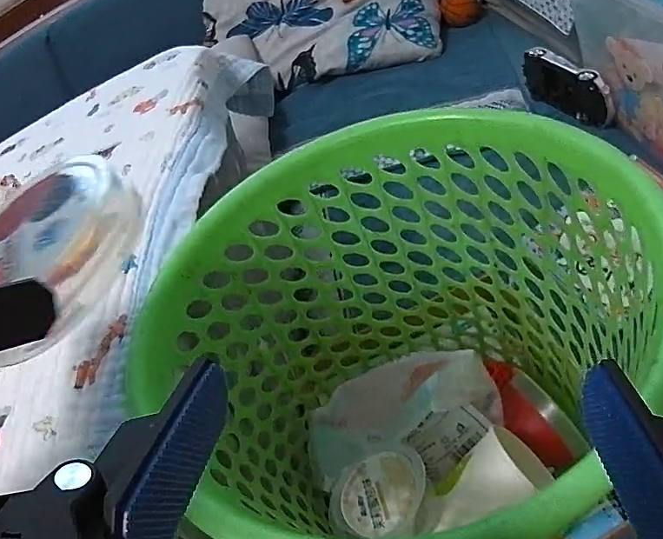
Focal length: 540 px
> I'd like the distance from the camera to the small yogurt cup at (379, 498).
about 0.301 meters
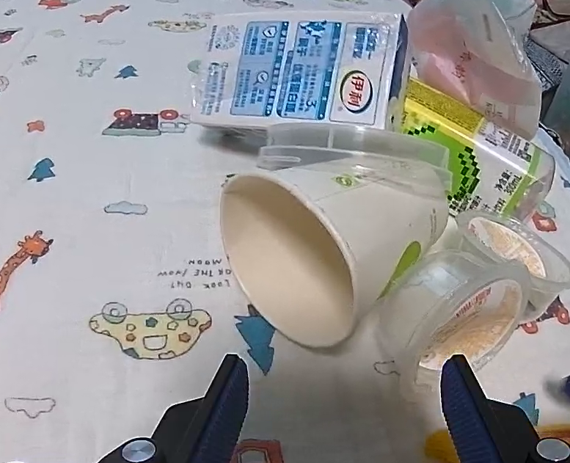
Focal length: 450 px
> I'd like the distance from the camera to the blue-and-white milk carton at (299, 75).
about 0.211 meters
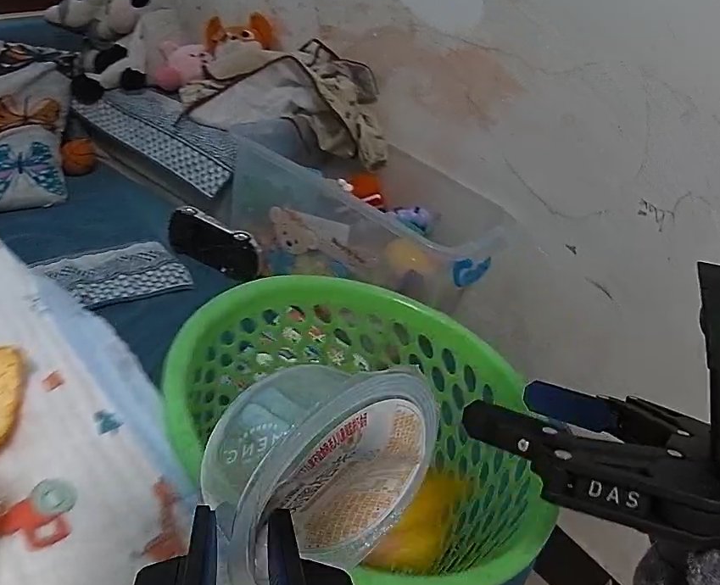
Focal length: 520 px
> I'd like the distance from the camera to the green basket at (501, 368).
about 0.404 meters
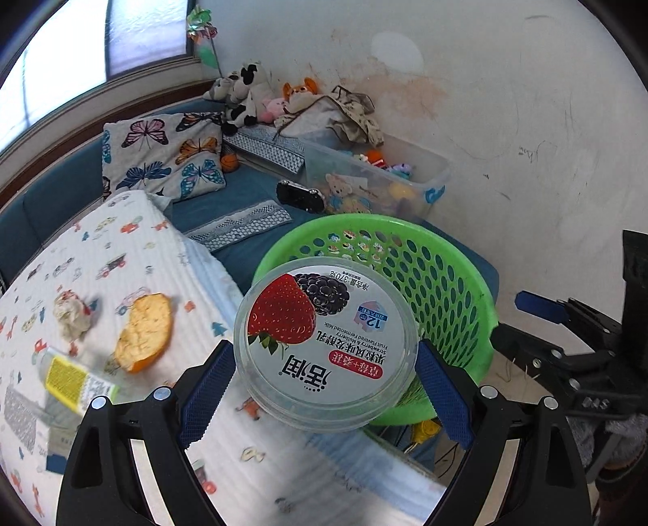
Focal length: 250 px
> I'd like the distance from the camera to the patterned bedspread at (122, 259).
about 0.258 meters
